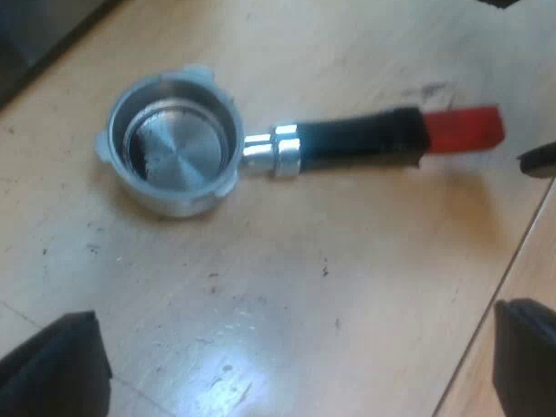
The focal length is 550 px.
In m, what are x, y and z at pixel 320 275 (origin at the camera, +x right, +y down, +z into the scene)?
(0.021, 0.033, 0.275)

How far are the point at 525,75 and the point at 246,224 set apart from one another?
21.1cm

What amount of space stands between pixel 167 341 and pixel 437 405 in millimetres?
131

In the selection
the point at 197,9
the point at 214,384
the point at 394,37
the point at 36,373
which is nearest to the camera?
the point at 36,373

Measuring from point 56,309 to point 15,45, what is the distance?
11.5cm

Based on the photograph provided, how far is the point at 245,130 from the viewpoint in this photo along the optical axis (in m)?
0.29

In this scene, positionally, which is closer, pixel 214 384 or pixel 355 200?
pixel 214 384

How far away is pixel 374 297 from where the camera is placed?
277mm

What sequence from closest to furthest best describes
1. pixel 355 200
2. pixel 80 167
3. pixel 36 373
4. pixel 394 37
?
1. pixel 36 373
2. pixel 80 167
3. pixel 355 200
4. pixel 394 37

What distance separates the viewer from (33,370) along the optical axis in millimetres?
91

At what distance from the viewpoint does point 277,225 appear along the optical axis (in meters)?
0.28

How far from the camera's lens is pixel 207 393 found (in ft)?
0.79

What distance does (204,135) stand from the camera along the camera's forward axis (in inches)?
10.35

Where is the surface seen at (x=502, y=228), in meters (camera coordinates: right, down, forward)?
(0.125, 0.011, 0.309)

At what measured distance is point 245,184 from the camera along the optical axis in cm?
28.4

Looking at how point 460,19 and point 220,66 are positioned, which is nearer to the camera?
point 220,66

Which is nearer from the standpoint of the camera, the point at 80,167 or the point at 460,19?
the point at 80,167

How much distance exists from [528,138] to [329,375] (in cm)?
19.2

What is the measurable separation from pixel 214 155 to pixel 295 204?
0.170ft

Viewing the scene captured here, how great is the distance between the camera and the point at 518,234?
31.0 centimetres

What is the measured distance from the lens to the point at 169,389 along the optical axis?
0.786 ft

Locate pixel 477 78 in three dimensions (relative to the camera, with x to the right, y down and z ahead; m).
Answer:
(0.123, -0.081, 0.344)
